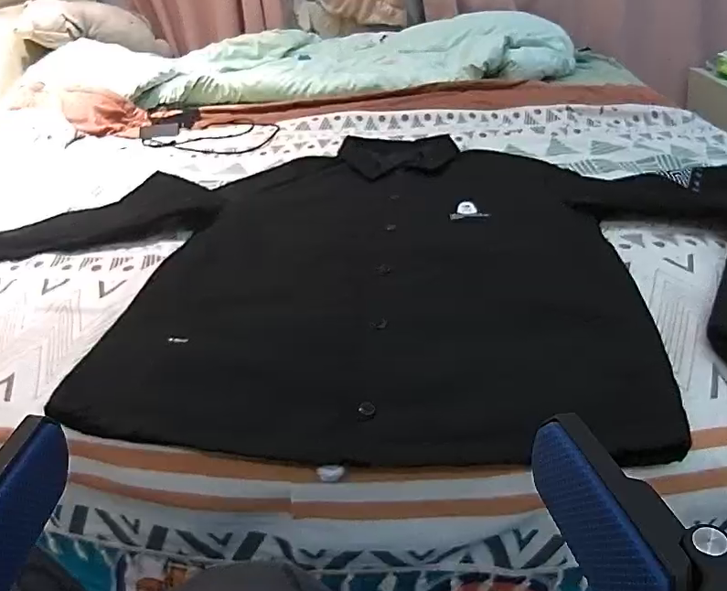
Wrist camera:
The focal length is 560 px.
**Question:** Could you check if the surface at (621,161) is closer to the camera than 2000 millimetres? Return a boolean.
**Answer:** true

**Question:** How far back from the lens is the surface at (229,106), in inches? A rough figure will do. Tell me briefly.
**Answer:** From the viewpoint of this photo, the surface at (229,106) is 52 inches away.

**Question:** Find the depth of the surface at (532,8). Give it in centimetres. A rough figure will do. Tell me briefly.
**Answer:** The depth of the surface at (532,8) is 165 centimetres.

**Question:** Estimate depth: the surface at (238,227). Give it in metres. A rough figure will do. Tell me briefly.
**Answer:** The camera is separated from the surface at (238,227) by 0.69 metres.

